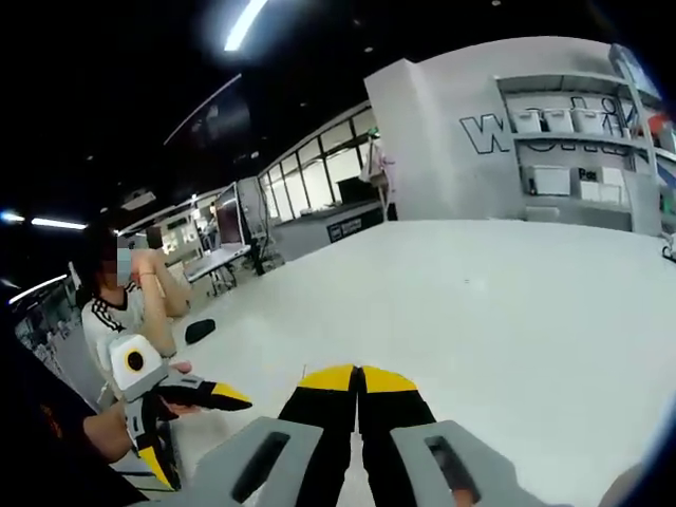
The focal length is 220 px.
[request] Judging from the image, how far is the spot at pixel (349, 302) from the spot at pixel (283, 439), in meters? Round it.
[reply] around 0.44 m
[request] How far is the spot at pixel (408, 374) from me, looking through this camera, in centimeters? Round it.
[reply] around 26 cm
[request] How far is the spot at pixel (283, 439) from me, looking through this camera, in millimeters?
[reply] around 50 mm
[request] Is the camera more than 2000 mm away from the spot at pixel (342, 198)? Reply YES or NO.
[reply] YES
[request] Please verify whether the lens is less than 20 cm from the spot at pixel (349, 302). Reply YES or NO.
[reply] NO
